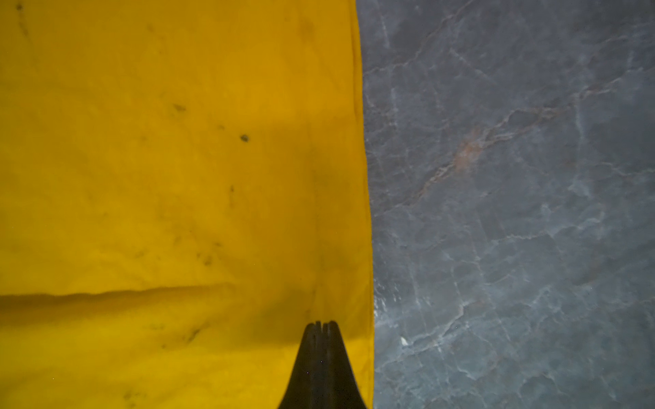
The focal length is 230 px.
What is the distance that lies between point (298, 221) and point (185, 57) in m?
0.072

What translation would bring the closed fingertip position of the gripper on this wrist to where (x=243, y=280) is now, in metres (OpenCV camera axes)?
(-0.034, -0.020, 0.004)

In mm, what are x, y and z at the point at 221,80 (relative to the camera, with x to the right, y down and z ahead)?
(-38, -44, 88)

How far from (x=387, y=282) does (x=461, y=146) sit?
0.071 m

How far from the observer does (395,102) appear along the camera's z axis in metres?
0.104

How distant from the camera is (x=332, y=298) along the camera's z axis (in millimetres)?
106

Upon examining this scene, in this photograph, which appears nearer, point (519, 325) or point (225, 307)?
point (225, 307)

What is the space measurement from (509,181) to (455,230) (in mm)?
36

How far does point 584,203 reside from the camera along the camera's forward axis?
0.121m

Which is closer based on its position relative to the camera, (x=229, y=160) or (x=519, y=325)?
(x=229, y=160)

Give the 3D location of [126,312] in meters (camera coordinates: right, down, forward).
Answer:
(-0.079, 0.041, 0.093)

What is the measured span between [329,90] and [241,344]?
0.110 meters

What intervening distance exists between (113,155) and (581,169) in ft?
0.710

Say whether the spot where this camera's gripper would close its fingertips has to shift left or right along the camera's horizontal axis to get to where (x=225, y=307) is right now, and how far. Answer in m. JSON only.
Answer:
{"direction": "left", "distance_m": 0.042}

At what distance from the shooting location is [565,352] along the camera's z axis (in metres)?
0.130

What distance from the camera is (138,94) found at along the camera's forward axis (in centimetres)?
8.5

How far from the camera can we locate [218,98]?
0.088m

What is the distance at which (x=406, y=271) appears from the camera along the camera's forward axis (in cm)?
11.4

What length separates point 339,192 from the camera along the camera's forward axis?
101 millimetres

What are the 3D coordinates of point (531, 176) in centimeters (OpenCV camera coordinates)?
(10.7, -1.3, 11.6)

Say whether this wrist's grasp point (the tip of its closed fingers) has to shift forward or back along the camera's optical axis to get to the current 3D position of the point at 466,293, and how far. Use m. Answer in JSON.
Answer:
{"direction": "forward", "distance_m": 0.024}

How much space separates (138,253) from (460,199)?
0.144m

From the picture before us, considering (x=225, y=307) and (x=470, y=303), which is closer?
(x=225, y=307)

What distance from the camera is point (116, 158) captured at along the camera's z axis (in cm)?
8.6

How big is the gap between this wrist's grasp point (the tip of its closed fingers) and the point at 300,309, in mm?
15
